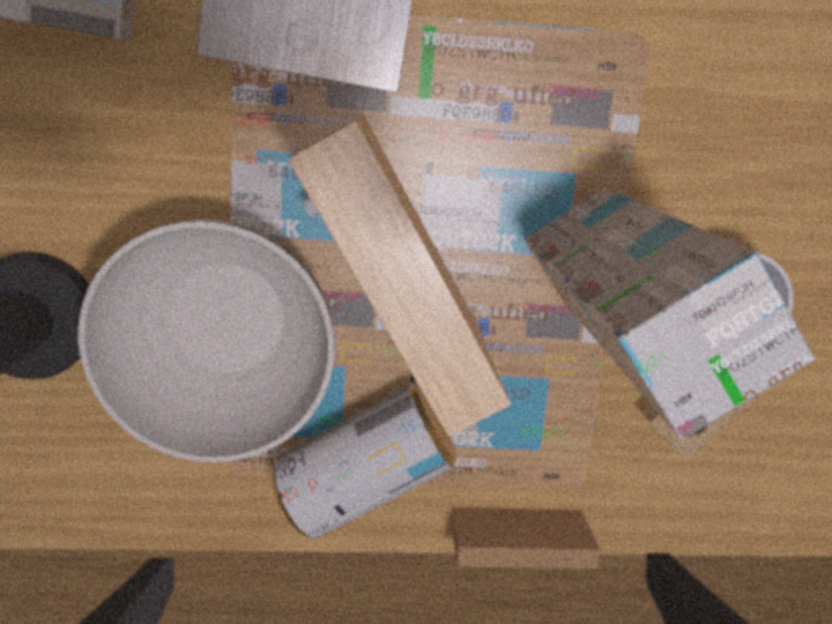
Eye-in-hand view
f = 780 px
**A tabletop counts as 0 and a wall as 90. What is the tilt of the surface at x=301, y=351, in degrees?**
45 degrees

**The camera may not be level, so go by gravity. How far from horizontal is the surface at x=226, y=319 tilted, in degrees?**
0 degrees

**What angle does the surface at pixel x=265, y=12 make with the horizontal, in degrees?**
0 degrees

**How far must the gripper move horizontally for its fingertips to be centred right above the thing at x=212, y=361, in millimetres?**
134mm

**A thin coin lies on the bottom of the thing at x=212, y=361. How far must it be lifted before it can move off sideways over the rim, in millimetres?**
65mm

